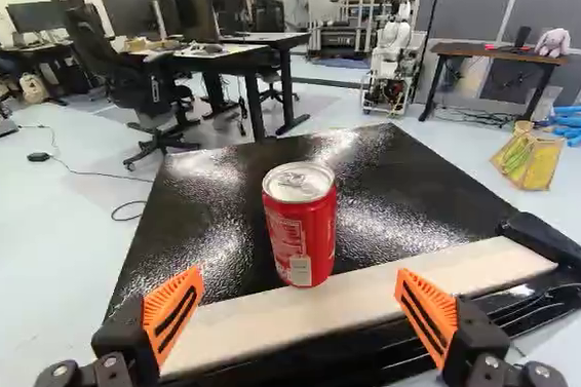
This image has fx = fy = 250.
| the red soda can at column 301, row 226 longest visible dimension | 11 cm |
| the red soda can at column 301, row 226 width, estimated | 5 cm |
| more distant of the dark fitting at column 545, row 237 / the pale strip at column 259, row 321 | the dark fitting |
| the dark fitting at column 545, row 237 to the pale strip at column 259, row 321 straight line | 30 cm |
